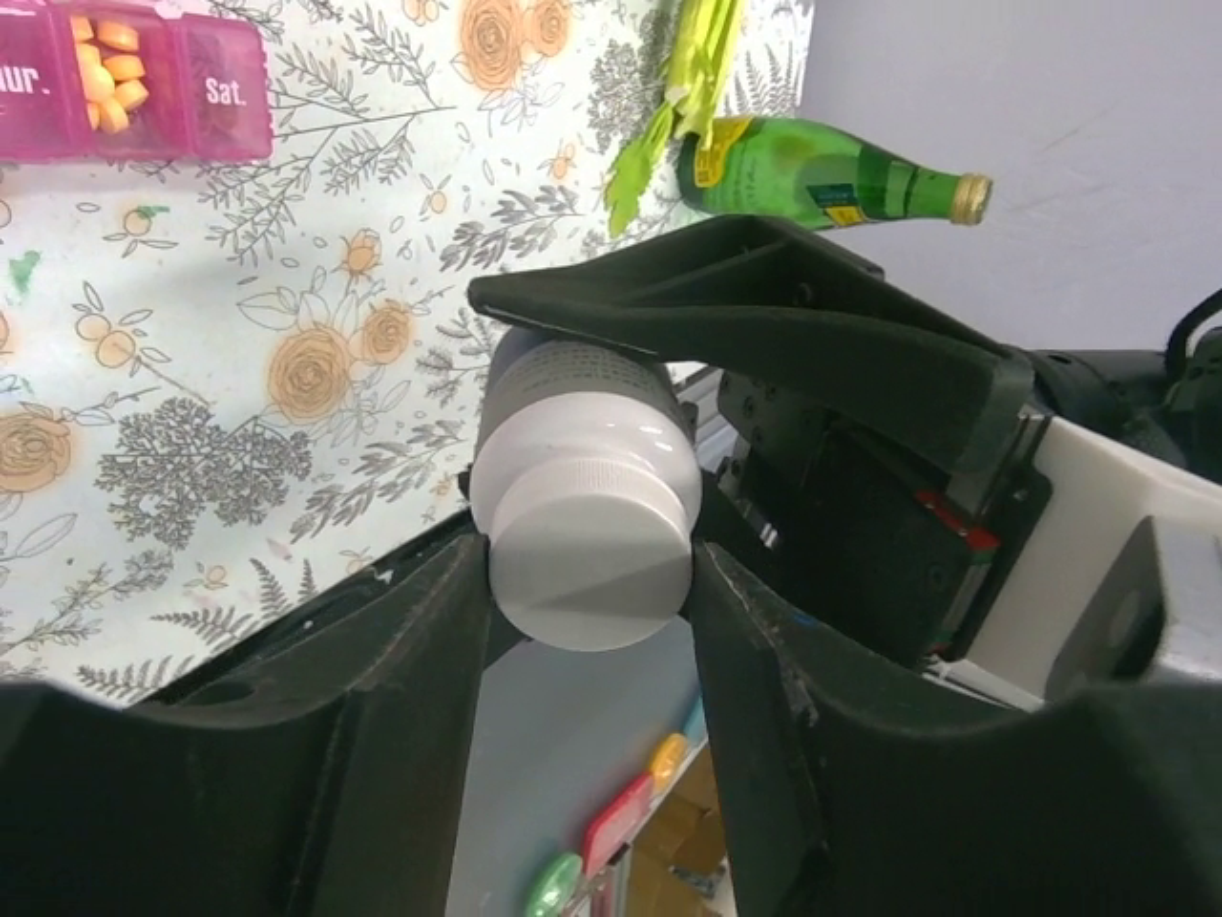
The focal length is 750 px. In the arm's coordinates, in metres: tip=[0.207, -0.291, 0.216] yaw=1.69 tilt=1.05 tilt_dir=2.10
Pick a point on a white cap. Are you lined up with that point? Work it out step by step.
White cap: pixel (587, 535)
Spot straight below the gripper: (589, 555)
Gap right in the picture ≈ -0.008 m
Gap up in the picture ≈ 0.011 m
Picture right, in the arm's axes = (cos(yaw), sin(yaw)) = (cos(1.69), sin(1.69)) = (-0.119, 0.993)
Picture up, in the arm's axes = (-sin(yaw), cos(yaw)) = (-0.993, -0.119)
Move = gap right × picture right + gap up × picture up = -0.008 × (-0.119, 0.993) + 0.011 × (-0.993, -0.119) = (-0.010, -0.009) m
Target = tip + move = (0.207, -0.291) + (-0.010, -0.009) = (0.197, -0.300) m
Length of the move = √((-0.010)² + (-0.009)²) = 0.013 m
Lined up (within 0.02 m)? 0.013 < 0.02, so yes
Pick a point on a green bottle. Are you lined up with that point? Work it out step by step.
Green bottle: pixel (808, 172)
Spot straight below the gripper: (589, 555)
Gap right in the picture ≈ 0.374 m
Gap up in the picture ≈ 0.018 m
Picture right, in the arm's axes = (cos(yaw), sin(yaw)) = (cos(1.69), sin(1.69)) = (-0.119, 0.993)
Picture up, in the arm's axes = (-sin(yaw), cos(yaw)) = (-0.993, -0.119)
Move = gap right × picture right + gap up × picture up = 0.374 × (-0.119, 0.993) + 0.018 × (-0.993, -0.119) = (-0.062, 0.369) m
Target = tip + move = (0.207, -0.291) + (-0.062, 0.369) = (0.145, 0.078) m
Length of the move = √((-0.062)² + 0.369²) = 0.374 m
Lined up (within 0.02 m)? 0.374 ≥ 0.02, so no
